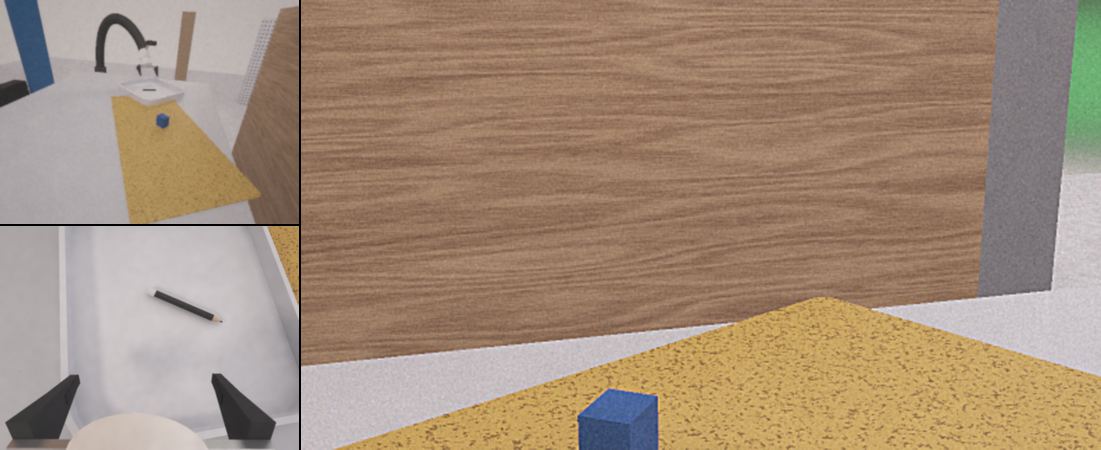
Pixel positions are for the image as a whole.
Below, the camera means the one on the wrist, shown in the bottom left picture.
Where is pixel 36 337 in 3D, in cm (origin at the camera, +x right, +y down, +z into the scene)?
(-12.6, -0.1, 22.2)

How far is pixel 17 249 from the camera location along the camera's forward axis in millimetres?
254

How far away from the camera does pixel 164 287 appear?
0.827 ft

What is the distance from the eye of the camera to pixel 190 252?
273 millimetres

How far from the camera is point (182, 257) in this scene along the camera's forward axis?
0.269m

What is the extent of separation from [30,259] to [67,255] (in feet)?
0.181

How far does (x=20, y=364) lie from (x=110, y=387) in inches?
3.90

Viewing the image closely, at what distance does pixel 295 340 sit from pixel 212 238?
0.174 meters

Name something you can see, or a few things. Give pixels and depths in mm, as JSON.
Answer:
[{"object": "tray", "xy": [167, 340], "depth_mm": 231}, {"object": "pencil", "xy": [182, 304], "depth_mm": 237}]

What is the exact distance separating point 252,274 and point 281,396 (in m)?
0.161

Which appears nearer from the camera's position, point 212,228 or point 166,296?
point 166,296

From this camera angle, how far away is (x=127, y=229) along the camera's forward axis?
27.5 cm

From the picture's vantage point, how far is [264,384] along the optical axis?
22.7 cm

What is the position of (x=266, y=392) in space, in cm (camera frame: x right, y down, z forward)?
(13.2, 6.1, 22.5)

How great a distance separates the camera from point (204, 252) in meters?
0.276

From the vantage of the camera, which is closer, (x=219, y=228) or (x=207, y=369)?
(x=207, y=369)

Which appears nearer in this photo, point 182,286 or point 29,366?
point 29,366

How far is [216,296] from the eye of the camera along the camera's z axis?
0.256 metres
